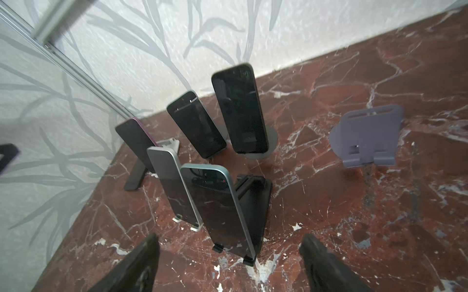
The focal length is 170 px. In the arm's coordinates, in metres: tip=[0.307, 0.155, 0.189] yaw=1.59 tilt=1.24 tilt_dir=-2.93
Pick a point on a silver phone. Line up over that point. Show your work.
Silver phone: pixel (208, 183)
Spot straight below the gripper: (292, 275)
Offset right in the picture ≈ -0.047 m
Offset up in the picture ≈ 0.070 m
Picture right, in the arm's axes = (cos(yaw), sin(yaw)) = (cos(1.59), sin(1.59)) = (-0.019, 1.000)
Picture up, in the arm's axes = (-sin(yaw), cos(yaw)) = (-1.000, -0.019)
Move = offset right × picture right + offset up × picture up = -0.047 × (-0.019, 1.000) + 0.070 × (-1.000, -0.019) = (-0.069, -0.048) m
New position = tip + move = (0.307, 0.155) + (-0.069, -0.048) = (0.238, 0.107) m
Distance to move = √((-0.069)² + (-0.048)²) = 0.084 m
Lined up before the move (within 0.02 m)? 0.084 ≥ 0.02, so no
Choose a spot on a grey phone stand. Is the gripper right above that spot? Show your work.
Grey phone stand: pixel (363, 138)
Spot straight below the gripper: (292, 275)
Offset right in the picture ≈ 0.135 m
Offset up in the picture ≈ 0.126 m
Picture right, in the arm's axes = (cos(yaw), sin(yaw)) = (cos(1.59), sin(1.59)) = (-0.019, 1.000)
Picture up, in the arm's axes = (-sin(yaw), cos(yaw)) = (-1.000, -0.019)
Move = offset right × picture right + offset up × picture up = 0.135 × (-0.019, 1.000) + 0.126 × (-1.000, -0.019) = (-0.129, 0.133) m
New position = tip + move = (0.307, 0.155) + (-0.129, 0.133) = (0.178, 0.288) m
Distance to move = √((-0.129)² + 0.133²) = 0.185 m
Lined up (within 0.02 m)? 0.185 ≥ 0.02, so no
